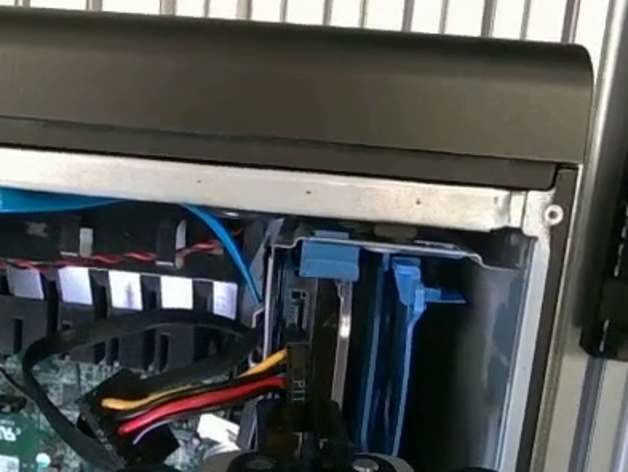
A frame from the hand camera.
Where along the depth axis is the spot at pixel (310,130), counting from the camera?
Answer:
approximately 16.0cm
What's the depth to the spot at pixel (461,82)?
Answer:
approximately 16.1cm
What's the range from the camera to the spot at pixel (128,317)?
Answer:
approximately 24.5cm
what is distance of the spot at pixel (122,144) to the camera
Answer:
approximately 16.1cm
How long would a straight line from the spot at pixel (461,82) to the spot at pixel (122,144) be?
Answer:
approximately 8.8cm
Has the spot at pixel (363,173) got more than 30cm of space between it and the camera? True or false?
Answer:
false
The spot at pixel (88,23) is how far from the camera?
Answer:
approximately 16.1cm
